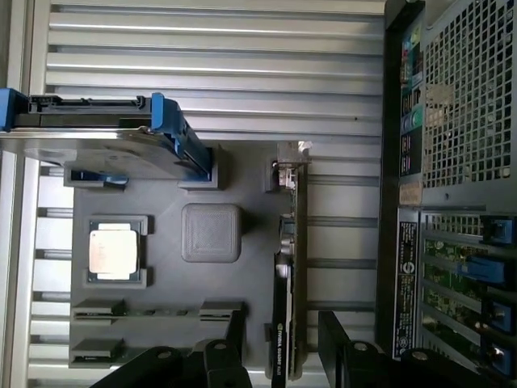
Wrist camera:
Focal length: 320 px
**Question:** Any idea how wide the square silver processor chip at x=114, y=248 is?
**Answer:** 1.6 inches

